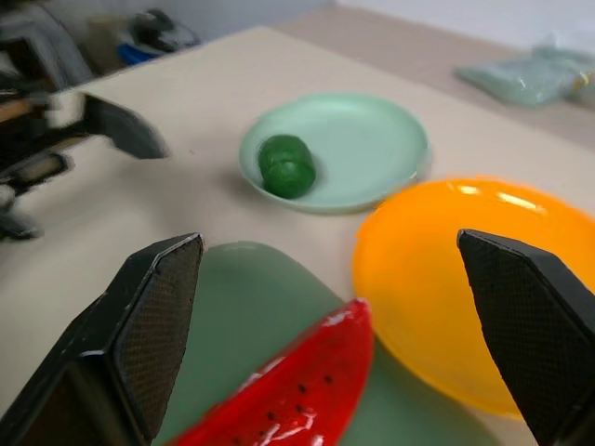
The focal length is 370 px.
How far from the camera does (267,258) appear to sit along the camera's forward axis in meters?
0.307

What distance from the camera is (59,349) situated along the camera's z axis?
0.186 feet

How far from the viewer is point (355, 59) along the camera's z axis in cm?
55.8

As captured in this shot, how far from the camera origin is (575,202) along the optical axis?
0.313 meters

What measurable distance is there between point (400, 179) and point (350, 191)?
0.048 metres

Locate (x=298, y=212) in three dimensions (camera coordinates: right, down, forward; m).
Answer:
(0.005, -0.009, 0.343)

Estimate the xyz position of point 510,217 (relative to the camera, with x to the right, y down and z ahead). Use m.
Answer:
(0.181, -0.004, 0.302)

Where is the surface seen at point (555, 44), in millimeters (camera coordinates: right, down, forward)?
(344, -234, 475)

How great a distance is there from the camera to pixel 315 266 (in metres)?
0.298

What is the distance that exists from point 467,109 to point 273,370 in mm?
395

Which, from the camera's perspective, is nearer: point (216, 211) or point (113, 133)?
point (113, 133)

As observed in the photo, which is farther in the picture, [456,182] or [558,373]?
[456,182]

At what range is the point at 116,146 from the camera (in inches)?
8.82

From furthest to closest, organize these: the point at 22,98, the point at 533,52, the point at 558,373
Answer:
the point at 533,52
the point at 22,98
the point at 558,373

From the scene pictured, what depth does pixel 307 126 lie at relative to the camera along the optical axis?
1.431ft

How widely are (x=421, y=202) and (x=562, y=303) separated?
271 mm

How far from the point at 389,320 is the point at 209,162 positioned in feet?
0.850

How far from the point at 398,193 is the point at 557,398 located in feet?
0.899

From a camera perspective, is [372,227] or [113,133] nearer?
[113,133]

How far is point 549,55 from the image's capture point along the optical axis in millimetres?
485

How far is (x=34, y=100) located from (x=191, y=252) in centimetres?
18.7

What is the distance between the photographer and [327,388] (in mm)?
185

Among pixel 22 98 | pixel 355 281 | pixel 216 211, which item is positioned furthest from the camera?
pixel 216 211
